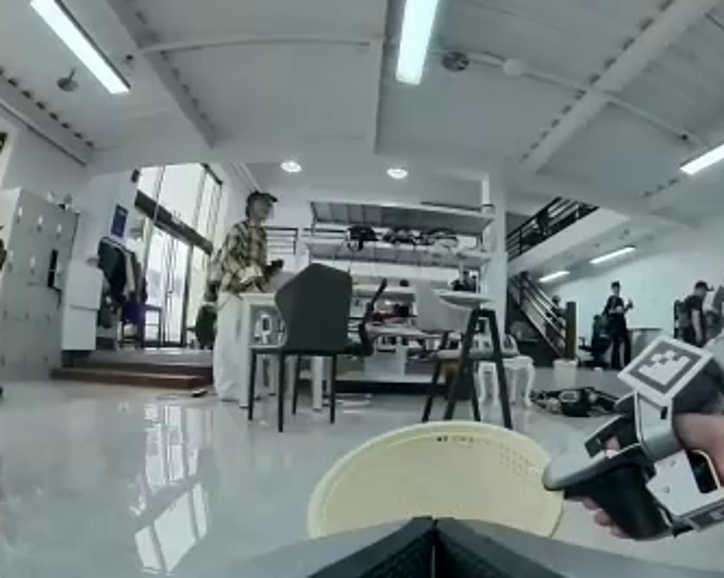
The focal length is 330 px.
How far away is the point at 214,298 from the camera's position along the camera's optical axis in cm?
245.4

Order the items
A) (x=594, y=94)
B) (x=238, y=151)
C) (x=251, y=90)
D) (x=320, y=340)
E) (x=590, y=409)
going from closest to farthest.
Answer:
(x=320, y=340) → (x=590, y=409) → (x=594, y=94) → (x=251, y=90) → (x=238, y=151)

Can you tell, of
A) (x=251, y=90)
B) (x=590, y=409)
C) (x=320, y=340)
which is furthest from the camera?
(x=251, y=90)

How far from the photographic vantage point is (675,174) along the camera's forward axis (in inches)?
121.02

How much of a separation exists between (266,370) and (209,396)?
503mm

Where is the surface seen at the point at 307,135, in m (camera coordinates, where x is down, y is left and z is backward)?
(-1.789, 0.661, -3.872)

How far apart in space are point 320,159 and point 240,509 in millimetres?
3766

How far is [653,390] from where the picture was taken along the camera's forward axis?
0.197 metres

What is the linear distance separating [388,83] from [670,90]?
2.584m

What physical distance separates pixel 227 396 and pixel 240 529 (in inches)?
73.51

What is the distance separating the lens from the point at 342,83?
3.015 m

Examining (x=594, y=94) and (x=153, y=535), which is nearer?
(x=153, y=535)

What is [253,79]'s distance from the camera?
9.859 feet

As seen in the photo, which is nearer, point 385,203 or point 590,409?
point 590,409

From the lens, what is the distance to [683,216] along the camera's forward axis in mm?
3696

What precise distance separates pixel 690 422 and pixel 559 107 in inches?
144.04

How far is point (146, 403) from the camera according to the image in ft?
6.797

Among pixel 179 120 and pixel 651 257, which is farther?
pixel 651 257

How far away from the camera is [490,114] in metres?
3.140

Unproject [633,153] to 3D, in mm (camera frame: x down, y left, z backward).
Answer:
(-1771, -3030, -3030)

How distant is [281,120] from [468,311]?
3.261m

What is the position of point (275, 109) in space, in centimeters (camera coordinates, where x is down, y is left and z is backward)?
(-190.2, 95.0, -345.0)

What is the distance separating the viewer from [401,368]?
2.941 metres
